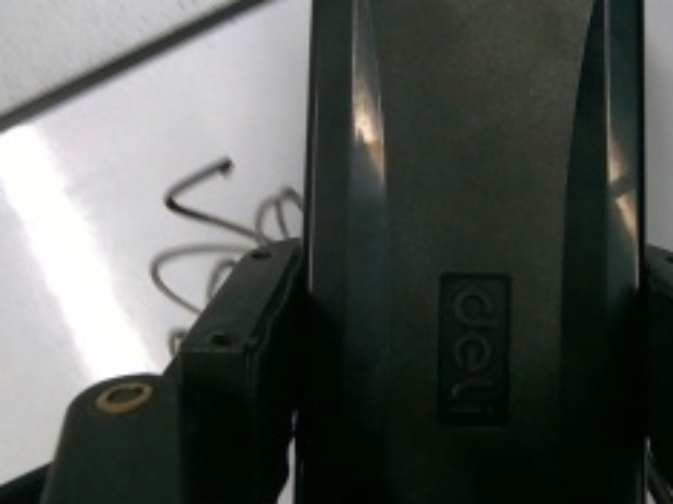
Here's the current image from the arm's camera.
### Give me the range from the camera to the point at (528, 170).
7.7 cm

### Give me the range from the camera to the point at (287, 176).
11.9 cm

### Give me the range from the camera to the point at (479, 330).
7.7 cm

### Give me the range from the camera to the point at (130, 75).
12.3 cm

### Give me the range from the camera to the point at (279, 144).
12.0 cm

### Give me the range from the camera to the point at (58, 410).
12.0 cm

